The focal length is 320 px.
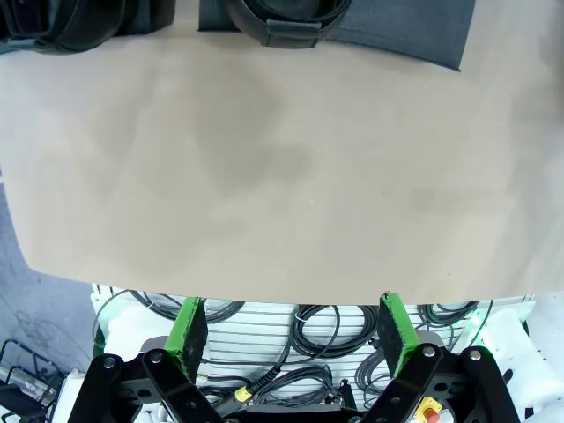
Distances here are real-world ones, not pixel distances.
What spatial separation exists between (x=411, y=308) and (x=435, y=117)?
440 millimetres

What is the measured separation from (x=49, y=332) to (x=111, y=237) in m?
2.010

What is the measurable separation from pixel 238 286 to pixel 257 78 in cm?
23.6

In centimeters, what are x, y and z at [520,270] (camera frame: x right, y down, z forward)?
(37.9, 9.2, 39.9)

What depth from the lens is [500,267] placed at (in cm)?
39.1

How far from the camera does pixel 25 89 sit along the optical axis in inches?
10.00

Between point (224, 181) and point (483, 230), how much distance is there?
1.081 ft

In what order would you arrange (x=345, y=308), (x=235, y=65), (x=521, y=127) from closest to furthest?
(x=235, y=65)
(x=521, y=127)
(x=345, y=308)

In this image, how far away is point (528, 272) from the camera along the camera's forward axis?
403 mm

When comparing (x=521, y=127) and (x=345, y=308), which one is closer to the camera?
(x=521, y=127)

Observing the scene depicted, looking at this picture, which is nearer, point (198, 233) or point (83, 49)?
point (83, 49)

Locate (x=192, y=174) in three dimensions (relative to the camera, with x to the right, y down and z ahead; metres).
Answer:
(-0.090, -0.039, 0.312)

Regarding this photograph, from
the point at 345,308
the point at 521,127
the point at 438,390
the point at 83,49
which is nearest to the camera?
the point at 438,390

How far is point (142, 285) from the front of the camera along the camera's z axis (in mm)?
369

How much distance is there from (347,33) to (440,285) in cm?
34.4

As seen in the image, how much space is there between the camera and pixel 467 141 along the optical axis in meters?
0.308

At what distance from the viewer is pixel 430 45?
21.0 cm

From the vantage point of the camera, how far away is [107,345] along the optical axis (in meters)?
0.494

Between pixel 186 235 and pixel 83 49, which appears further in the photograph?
pixel 186 235

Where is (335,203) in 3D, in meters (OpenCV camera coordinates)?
(0.057, -0.010, 0.333)

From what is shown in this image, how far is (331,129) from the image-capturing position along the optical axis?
29.9 centimetres

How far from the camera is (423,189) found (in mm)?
331

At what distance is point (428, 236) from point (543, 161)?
203mm
